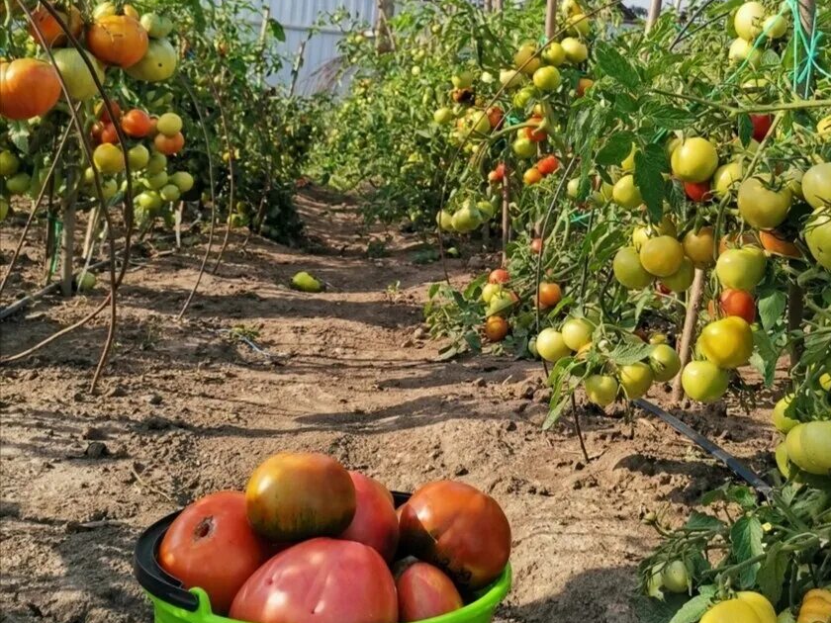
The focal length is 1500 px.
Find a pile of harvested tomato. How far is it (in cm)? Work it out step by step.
Location: (335, 547)
Endpoints: (161, 547), (509, 547)
Apparent size = 509 - 161 = 348 px
True size ≈ 26.8 cm
Depth = focal length × true size / apparent size = 1500 × 26.8 / 348 = 115.5 cm
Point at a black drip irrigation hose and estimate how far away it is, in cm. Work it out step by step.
Location: (707, 447)
Endpoints: (632, 399), (773, 492)
Apparent size = √((773 - 632)² + (492 - 399)²) = 169 px
True size ≈ 18.8 cm
Depth = focal length × true size / apparent size = 1500 × 18.8 / 169 = 166.9 cm
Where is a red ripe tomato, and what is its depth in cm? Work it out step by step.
Location: (321, 588)
Endpoints: (234, 597), (392, 582)
Apparent size = √((392 - 234)² + (597 - 582)²) = 159 px
True size ≈ 11.6 cm
Depth = focal length × true size / apparent size = 1500 × 11.6 / 159 = 109.4 cm
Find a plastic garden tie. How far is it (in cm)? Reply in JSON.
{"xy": [805, 47], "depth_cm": 134.1}
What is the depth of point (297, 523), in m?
1.158
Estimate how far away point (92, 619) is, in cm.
135.1
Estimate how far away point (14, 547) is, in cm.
145.2
